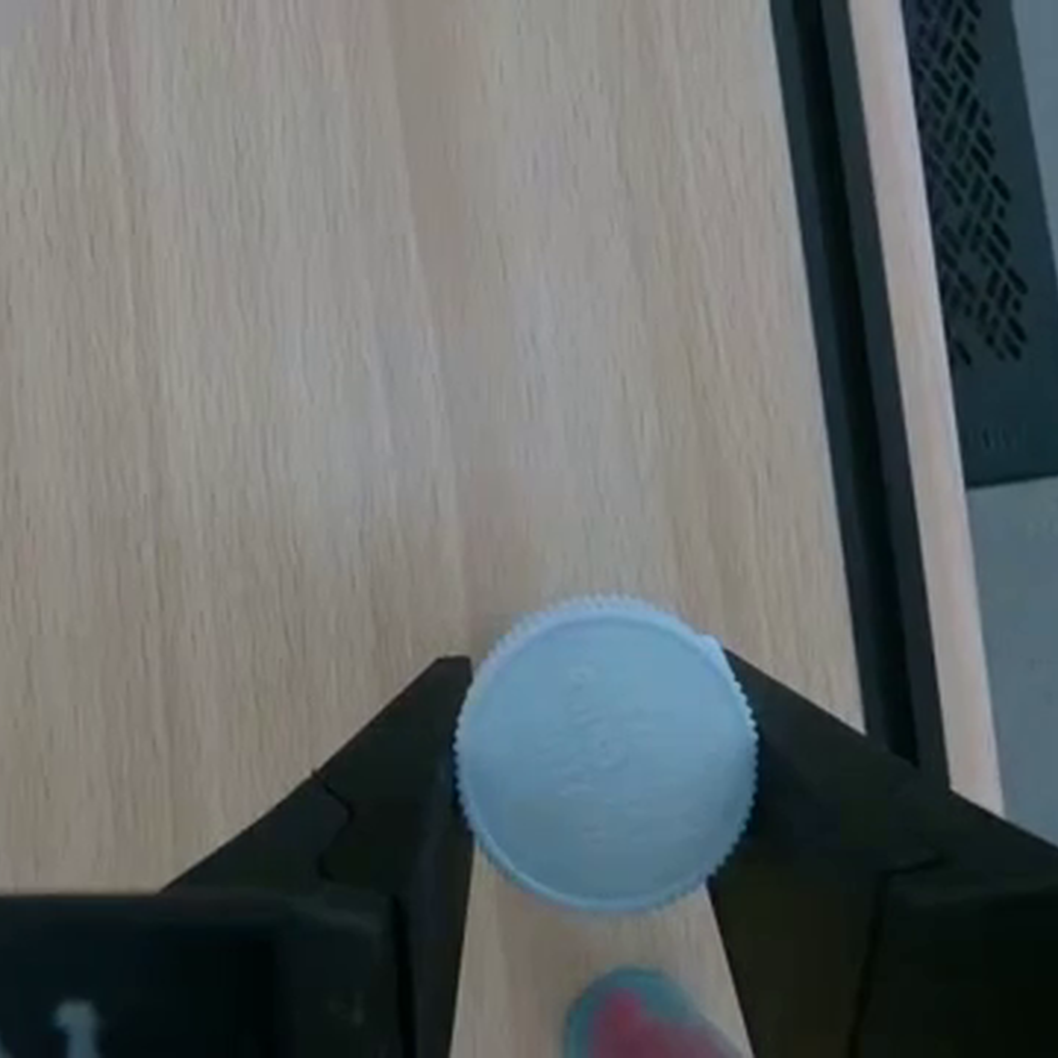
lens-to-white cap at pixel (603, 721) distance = 0.083 m
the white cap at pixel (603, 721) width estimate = 0.026 m
